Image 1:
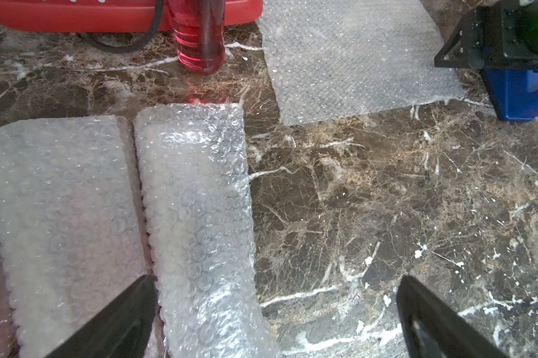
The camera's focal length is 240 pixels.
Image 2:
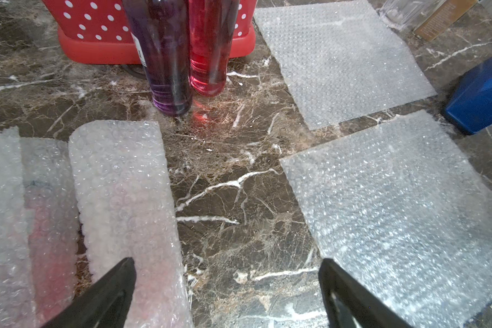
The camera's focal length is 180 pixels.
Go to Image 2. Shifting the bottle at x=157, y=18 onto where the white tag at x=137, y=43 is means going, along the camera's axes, 2.5 cm to the left, 0.7 cm down and 2.0 cm forward.
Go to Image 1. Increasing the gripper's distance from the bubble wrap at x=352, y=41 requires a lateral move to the left.
